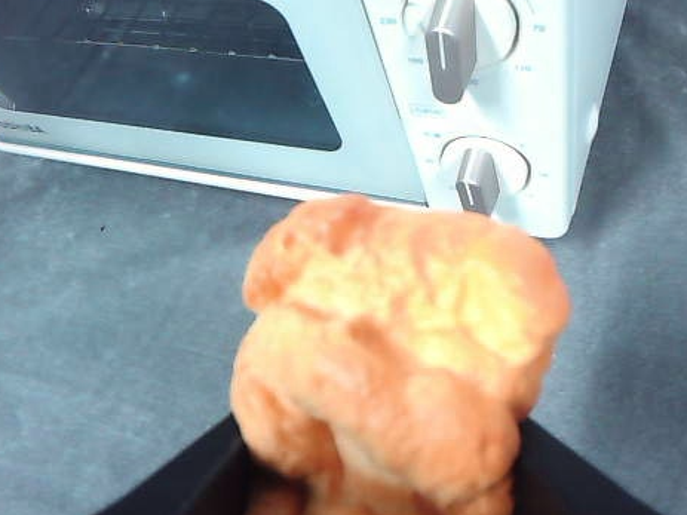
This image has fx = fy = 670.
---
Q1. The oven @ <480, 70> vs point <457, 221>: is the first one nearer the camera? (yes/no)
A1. No

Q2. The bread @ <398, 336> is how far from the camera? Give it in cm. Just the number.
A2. 9.3

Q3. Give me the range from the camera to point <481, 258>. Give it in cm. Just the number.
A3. 9.4

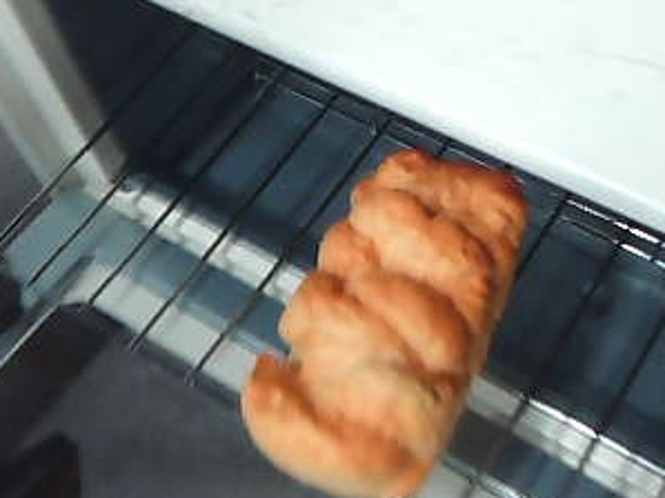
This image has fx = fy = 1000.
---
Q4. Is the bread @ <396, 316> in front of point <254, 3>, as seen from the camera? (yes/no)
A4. No

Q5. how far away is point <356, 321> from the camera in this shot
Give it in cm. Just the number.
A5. 25.7

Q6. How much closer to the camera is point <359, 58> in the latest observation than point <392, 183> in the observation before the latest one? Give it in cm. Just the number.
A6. 11.0

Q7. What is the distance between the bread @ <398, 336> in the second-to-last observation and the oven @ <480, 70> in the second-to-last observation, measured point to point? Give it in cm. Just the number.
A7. 15.3

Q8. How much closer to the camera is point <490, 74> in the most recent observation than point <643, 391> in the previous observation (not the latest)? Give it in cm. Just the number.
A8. 8.9

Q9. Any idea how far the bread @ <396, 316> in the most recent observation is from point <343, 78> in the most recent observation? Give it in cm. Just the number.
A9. 7.5

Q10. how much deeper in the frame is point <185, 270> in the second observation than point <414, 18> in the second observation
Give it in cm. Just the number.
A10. 19.3

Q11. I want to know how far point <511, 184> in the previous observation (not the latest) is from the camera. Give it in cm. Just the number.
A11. 27.2

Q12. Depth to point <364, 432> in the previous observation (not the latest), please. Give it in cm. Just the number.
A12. 8.6

